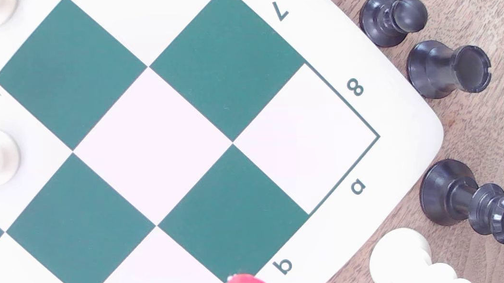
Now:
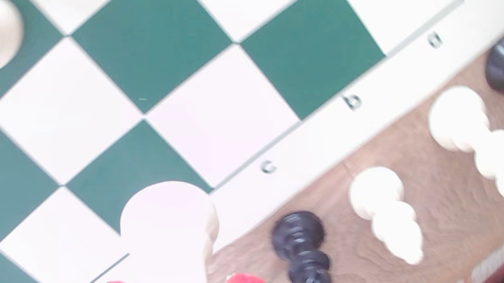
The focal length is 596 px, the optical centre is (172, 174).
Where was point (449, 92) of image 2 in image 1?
[385, 236]
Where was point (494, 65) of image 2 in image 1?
[427, 197]
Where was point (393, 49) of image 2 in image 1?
[317, 206]
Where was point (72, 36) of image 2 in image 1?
[7, 232]
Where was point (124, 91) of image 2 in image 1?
[62, 280]
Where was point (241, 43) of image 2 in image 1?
[160, 225]
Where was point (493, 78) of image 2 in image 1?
[430, 210]
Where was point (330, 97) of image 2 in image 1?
[261, 266]
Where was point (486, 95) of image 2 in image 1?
[428, 230]
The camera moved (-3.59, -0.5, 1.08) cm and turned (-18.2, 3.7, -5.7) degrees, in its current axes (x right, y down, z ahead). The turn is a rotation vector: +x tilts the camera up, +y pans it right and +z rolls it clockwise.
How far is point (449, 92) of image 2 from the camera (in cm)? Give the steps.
In image 1: (385, 236)
Lens distortion: too large to triangulate
Estimated depth ≈ 18.8 cm
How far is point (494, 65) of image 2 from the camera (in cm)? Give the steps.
In image 1: (427, 197)
Lens distortion: too large to triangulate
Estimated depth ≈ 18.0 cm
